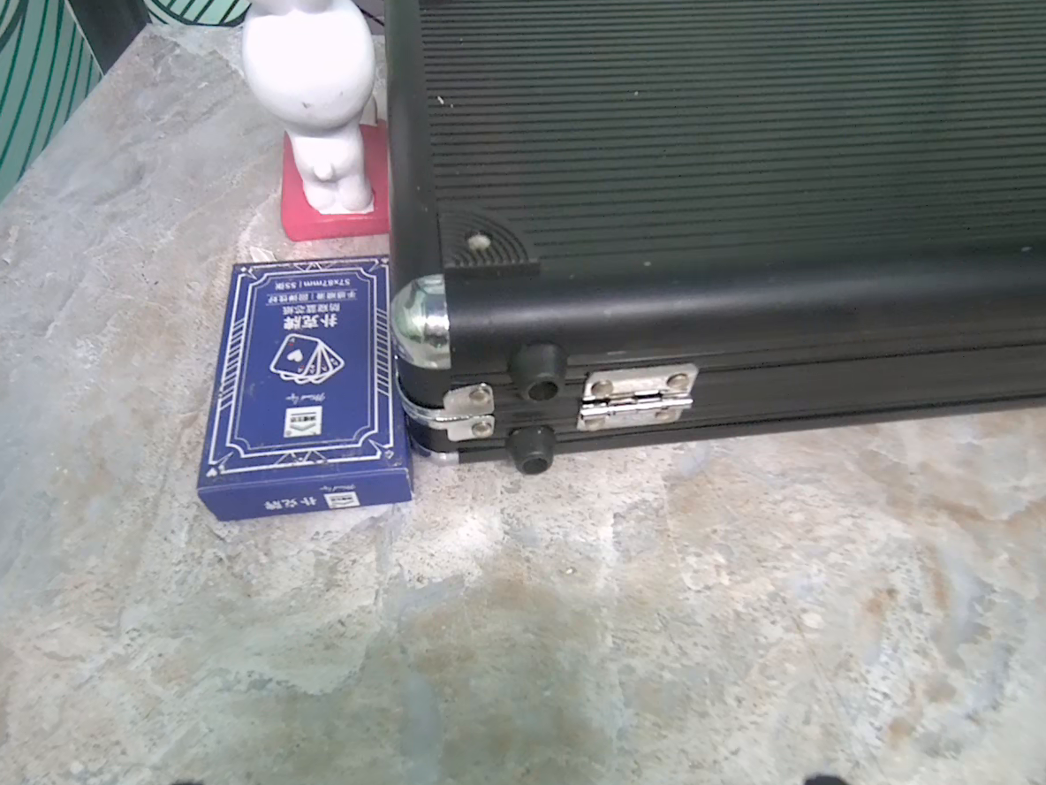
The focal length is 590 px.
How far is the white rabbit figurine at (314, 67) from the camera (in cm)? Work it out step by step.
Physical span ≈ 4.3 cm
Edge pixels: (248, 86), (374, 51)
Span in the image = √((374 - 248)² + (86 - 51)²) = 131 px
Distance from the camera = focal length × physical span / span in the image = 590 × 4.3 / 131 = 19.4 cm
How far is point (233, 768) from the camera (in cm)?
15.5
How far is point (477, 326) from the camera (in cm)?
15.0
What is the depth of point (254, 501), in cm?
18.4
